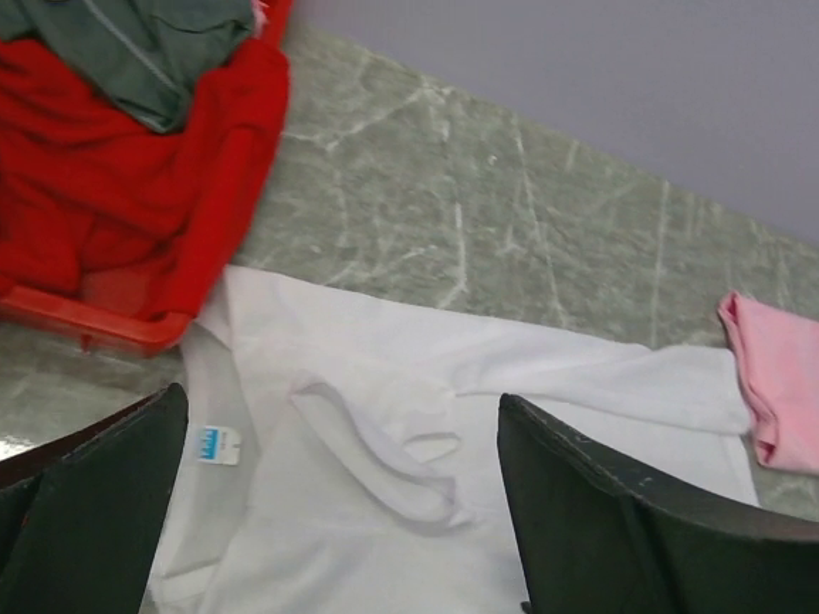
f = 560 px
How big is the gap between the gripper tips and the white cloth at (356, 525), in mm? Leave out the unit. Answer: 279
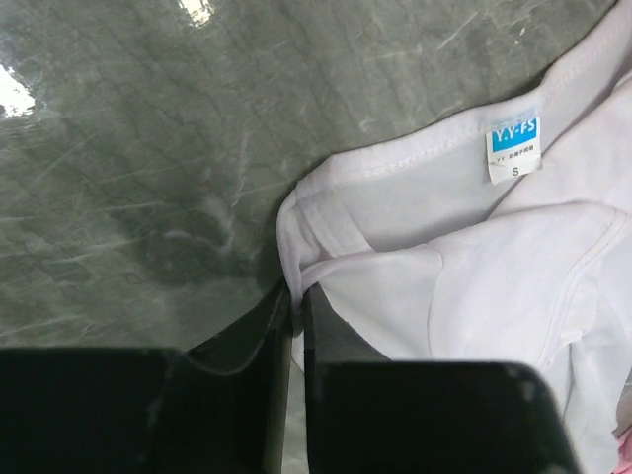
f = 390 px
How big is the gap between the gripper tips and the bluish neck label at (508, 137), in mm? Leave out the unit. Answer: 113
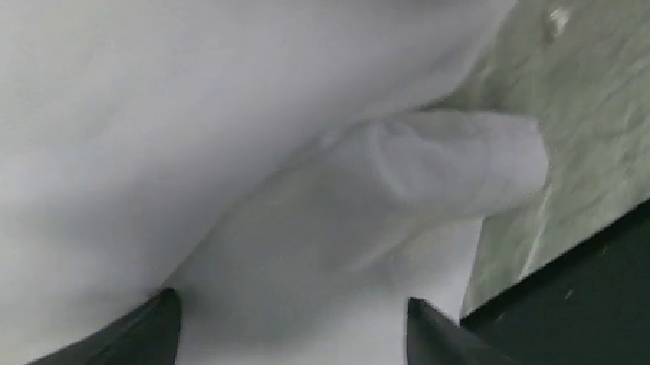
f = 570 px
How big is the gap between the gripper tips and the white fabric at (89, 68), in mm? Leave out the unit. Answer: 75
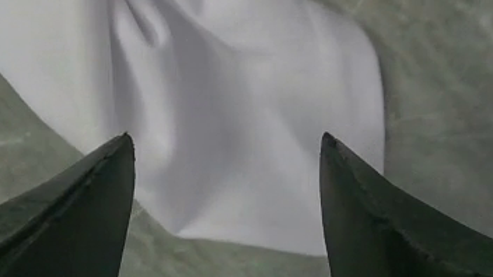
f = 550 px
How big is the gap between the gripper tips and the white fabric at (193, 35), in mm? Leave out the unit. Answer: 45
